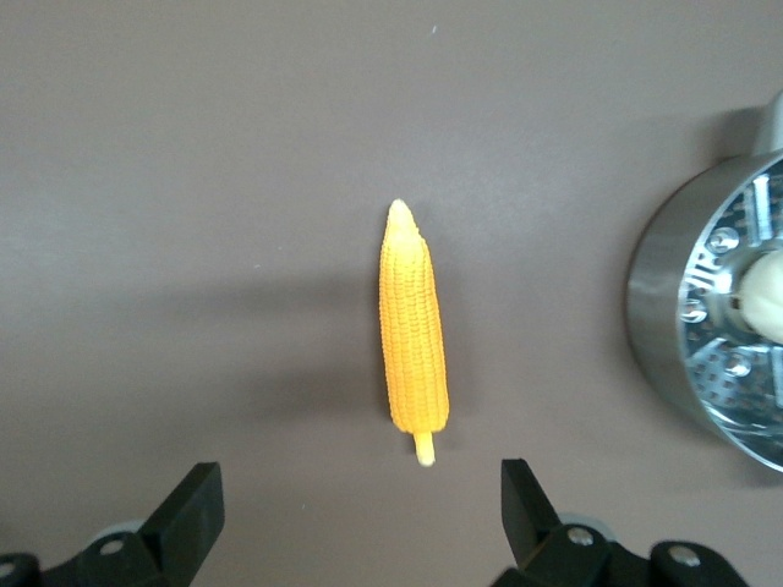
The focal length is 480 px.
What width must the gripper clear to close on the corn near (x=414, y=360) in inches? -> 1.8 in
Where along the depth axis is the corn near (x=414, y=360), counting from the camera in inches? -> 14.0 in
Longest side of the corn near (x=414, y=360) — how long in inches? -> 8.4 in
